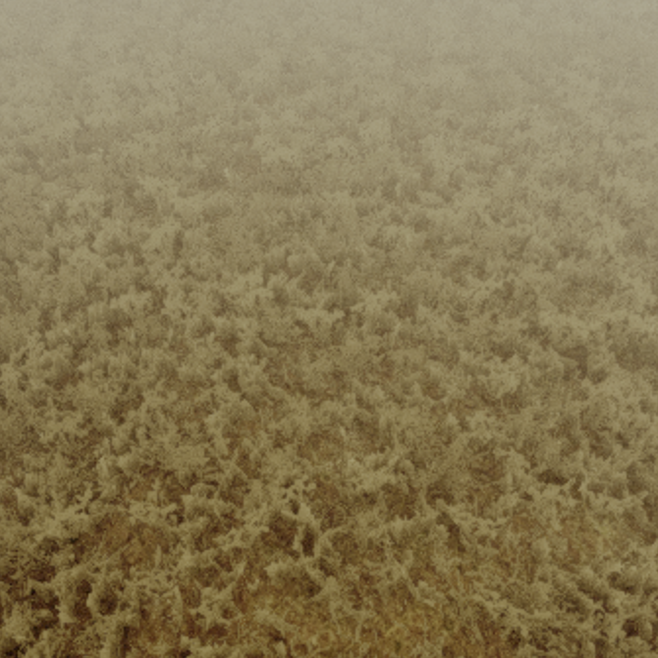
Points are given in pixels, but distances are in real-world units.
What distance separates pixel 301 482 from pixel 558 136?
7.41 m

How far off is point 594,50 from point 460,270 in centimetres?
574

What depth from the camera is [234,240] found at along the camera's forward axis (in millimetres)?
8066

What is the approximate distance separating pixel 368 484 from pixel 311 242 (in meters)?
3.40

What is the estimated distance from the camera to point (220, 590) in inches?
241

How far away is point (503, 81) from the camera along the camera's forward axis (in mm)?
10552

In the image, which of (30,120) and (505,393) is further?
(30,120)

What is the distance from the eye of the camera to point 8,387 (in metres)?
7.08

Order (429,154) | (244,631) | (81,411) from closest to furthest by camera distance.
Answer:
(244,631)
(81,411)
(429,154)

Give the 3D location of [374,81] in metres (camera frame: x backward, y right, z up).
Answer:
(-10.62, 0.78, 4.37)

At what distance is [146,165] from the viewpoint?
8962 mm

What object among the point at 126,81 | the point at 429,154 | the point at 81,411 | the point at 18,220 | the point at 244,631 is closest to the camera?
the point at 244,631

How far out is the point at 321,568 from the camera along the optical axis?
6287mm

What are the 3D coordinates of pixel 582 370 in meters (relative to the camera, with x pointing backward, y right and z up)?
(-7.74, 2.90, -0.41)

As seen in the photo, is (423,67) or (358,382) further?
(423,67)

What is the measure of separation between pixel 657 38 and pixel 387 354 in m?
9.71

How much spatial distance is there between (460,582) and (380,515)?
0.94 meters

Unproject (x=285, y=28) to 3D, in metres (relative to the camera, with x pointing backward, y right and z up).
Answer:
(-11.89, -0.87, 6.07)

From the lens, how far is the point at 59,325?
289 inches

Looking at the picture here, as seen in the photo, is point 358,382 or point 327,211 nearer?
point 358,382

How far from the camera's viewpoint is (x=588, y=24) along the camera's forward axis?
1250 cm

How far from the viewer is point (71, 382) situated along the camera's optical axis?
7362 millimetres

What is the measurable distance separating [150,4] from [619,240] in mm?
10748
